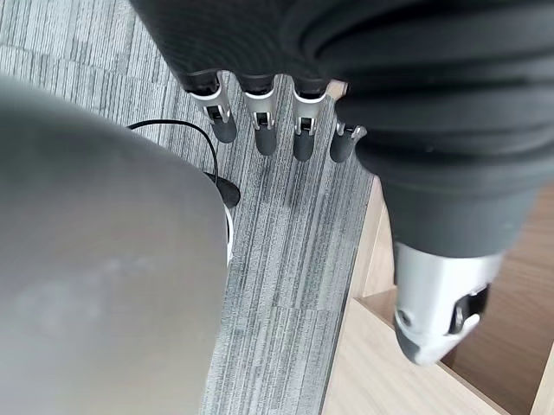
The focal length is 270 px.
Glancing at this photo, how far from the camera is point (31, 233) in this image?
0.256 feet

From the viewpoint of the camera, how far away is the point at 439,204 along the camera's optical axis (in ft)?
0.171

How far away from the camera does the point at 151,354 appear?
0.348ft

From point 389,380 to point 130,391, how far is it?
1.849 feet

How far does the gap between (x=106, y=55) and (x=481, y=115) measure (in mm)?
679

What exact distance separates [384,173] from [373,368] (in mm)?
637

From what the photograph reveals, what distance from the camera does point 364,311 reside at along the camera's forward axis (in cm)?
64.1

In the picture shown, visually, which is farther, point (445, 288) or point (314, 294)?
point (314, 294)

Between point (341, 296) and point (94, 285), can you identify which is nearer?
point (94, 285)

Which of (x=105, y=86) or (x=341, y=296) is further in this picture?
(x=341, y=296)

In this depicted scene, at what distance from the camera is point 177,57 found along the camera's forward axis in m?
0.084

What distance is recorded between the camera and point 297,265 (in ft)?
2.232

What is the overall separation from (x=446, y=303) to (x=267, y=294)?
63.3cm

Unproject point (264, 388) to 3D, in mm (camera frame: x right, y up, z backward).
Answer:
(-48, -439, -700)

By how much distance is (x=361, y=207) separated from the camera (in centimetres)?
70.4

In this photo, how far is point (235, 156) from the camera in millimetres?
608

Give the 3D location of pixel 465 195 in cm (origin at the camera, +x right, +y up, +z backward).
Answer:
(3.3, 0.4, -4.9)
